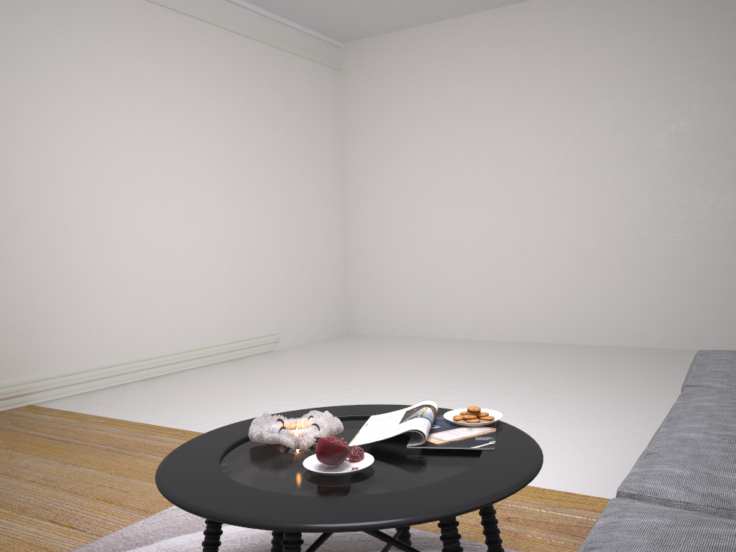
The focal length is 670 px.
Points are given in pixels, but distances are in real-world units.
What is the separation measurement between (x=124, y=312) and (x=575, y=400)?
3.26 metres

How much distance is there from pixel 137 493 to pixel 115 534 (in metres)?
0.42

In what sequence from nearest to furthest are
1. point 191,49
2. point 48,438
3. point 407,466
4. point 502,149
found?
1. point 407,466
2. point 48,438
3. point 191,49
4. point 502,149

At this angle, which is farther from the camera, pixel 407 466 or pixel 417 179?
pixel 417 179

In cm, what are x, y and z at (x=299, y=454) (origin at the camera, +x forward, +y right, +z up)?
(168, -17, -45)

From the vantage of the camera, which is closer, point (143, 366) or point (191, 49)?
point (143, 366)

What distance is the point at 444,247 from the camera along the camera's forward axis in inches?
267

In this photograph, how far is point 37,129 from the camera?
14.6ft

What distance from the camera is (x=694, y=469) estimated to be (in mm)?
1432

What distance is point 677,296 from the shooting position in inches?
221

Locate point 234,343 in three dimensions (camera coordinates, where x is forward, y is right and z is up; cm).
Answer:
(592, -118, -60)

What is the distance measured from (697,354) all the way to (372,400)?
6.83 feet

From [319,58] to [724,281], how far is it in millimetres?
4453

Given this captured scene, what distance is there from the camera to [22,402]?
14.2 feet

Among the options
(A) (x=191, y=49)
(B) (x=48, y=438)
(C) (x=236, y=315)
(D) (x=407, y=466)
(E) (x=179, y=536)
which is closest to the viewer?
(D) (x=407, y=466)

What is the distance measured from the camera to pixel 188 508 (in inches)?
52.9

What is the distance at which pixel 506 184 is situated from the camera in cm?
640

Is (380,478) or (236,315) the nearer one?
(380,478)

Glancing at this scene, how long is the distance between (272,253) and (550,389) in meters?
3.12

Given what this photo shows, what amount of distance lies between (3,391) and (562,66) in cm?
517

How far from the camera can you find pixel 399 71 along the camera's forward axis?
274 inches

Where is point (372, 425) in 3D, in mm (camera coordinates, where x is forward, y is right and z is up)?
(1866, 14, -419)

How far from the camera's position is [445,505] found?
129cm
